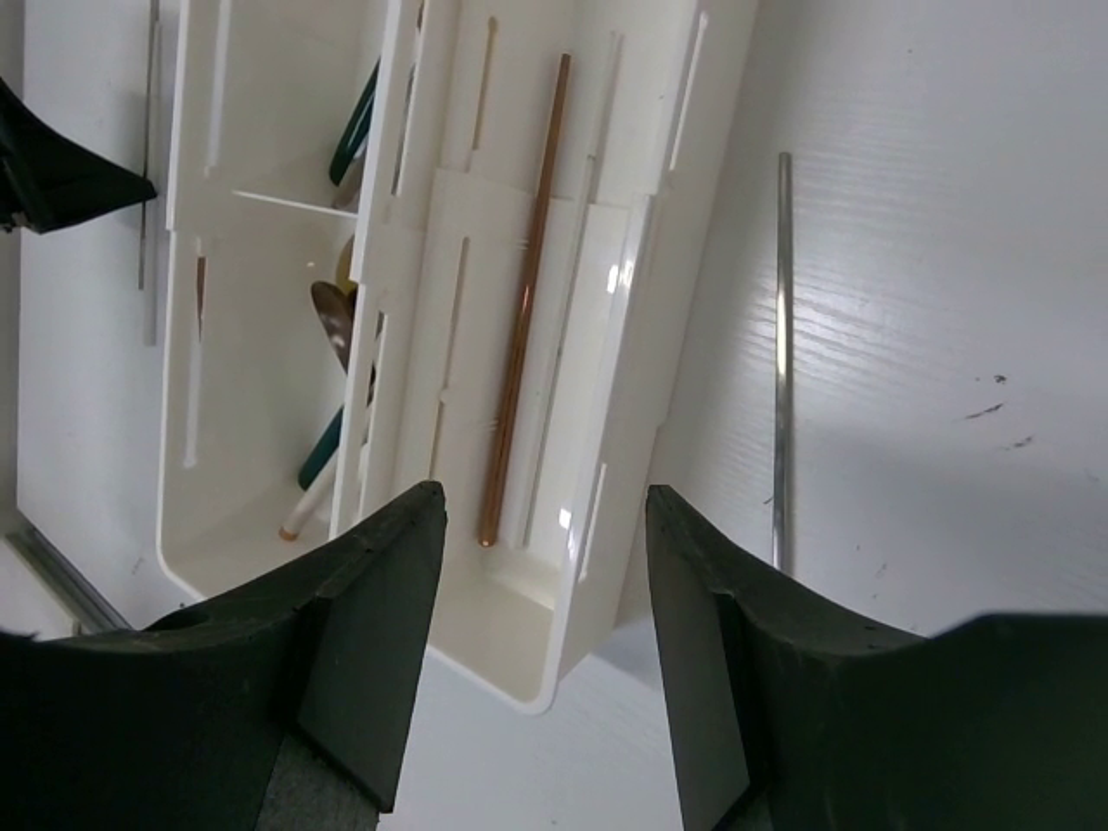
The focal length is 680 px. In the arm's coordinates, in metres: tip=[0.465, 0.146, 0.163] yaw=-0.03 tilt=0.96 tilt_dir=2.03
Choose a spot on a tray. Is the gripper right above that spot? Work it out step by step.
Tray: at (624, 345)
Going straight down, the gripper lands at: (757, 440)
Offset right in the image ≈ -0.027 m
Offset up in the image ≈ 0.035 m
Image right, in the arm's axes = (cos(yaw), sin(yaw)) = (cos(-0.03), sin(-0.03)) = (1.000, -0.030)
Image up, in the arm's axes = (-sin(yaw), cos(yaw)) = (0.030, 1.000)
Move = offset right · image right + offset up · image up = -0.027 · (1.000, -0.030) + 0.035 · (0.030, 1.000) = (-0.026, 0.036) m
Target = tip + move = (0.465, 0.146) + (-0.026, 0.036) = (0.439, 0.182) m
Distance to move = √((-0.026)² + 0.036²) = 0.044 m
Lined up (within 0.02 m)? 0.044 ≥ 0.02, so no
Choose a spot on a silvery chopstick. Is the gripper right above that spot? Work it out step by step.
Silvery chopstick: at (785, 345)
Going straight down, the gripper lands at: (757, 440)
Offset right in the image ≈ 0.010 m
Offset up in the image ≈ 0.036 m
Image right, in the arm's axes = (cos(yaw), sin(yaw)) = (cos(-0.03), sin(-0.03)) = (1.000, -0.030)
Image up, in the arm's axes = (-sin(yaw), cos(yaw)) = (0.030, 1.000)
Move = offset right · image right + offset up · image up = 0.010 · (1.000, -0.030) + 0.036 · (0.030, 1.000) = (0.011, 0.036) m
Target = tip + move = (0.465, 0.146) + (0.011, 0.036) = (0.476, 0.182) m
Distance to move = √(0.011² + 0.036²) = 0.038 m
Lined up (within 0.02 m)? 0.038 ≥ 0.02, so no
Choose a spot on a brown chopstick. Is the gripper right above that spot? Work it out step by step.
Brown chopstick: at (523, 309)
Going straight down, the gripper lands at: (757, 440)
Offset right in the image ≈ -0.106 m
Offset up in the image ≈ 0.055 m
Image right, in the arm's axes = (cos(yaw), sin(yaw)) = (cos(-0.03), sin(-0.03)) = (1.000, -0.030)
Image up, in the arm's axes = (-sin(yaw), cos(yaw)) = (0.030, 1.000)
Move = offset right · image right + offset up · image up = -0.106 · (1.000, -0.030) + 0.055 · (0.030, 1.000) = (-0.104, 0.058) m
Target = tip + move = (0.465, 0.146) + (-0.104, 0.058) = (0.361, 0.204) m
Distance to move = √((-0.104)² + 0.058²) = 0.119 m
Lined up (within 0.02 m)? 0.119 ≥ 0.02, so no
